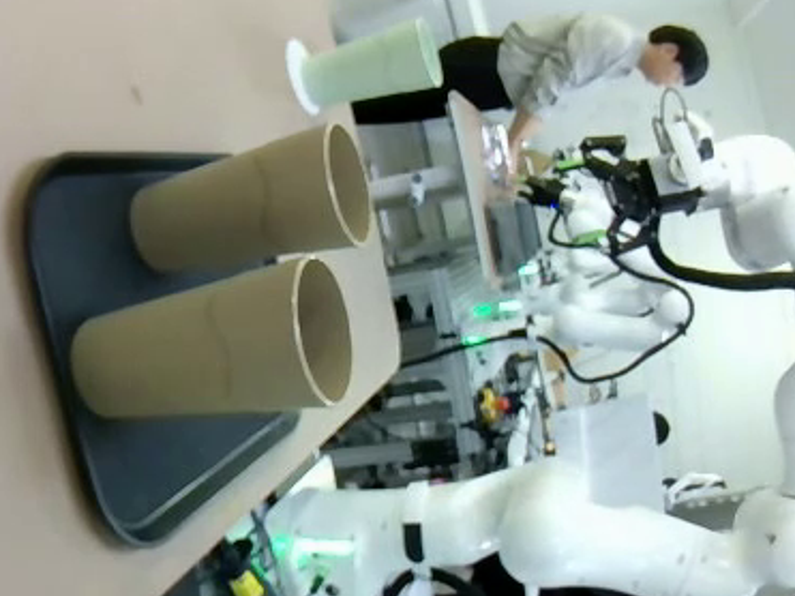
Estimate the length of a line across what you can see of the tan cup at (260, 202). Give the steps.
Actual size ≈ 16.9 cm
Edges: (134, 231), (366, 179)
Size in the image = √((366 - 134)² + (231 - 179)²) = 238 px
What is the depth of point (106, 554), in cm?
47.9
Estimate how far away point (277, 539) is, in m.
1.009
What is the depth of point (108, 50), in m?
0.547
